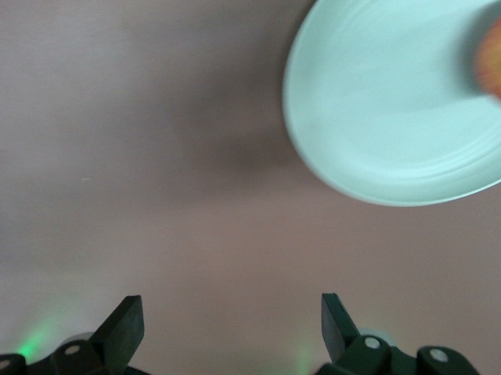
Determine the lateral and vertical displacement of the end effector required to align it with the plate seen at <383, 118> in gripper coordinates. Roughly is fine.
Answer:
Right 13 centimeters / up 11 centimeters.
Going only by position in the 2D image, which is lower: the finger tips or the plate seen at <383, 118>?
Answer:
The finger tips.
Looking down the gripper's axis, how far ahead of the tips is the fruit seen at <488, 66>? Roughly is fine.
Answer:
5 centimeters.
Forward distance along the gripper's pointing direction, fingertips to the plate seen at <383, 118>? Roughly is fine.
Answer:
12 centimeters.
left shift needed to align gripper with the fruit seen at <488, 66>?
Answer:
No.
